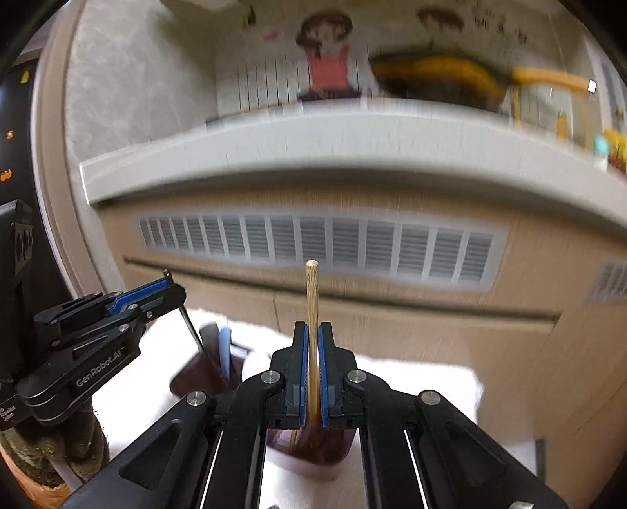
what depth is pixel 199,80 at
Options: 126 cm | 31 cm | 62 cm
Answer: 62 cm
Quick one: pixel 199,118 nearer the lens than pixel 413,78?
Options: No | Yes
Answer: No
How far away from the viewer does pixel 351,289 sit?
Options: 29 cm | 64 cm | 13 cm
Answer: 29 cm
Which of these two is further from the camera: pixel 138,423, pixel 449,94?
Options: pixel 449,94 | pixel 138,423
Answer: pixel 449,94
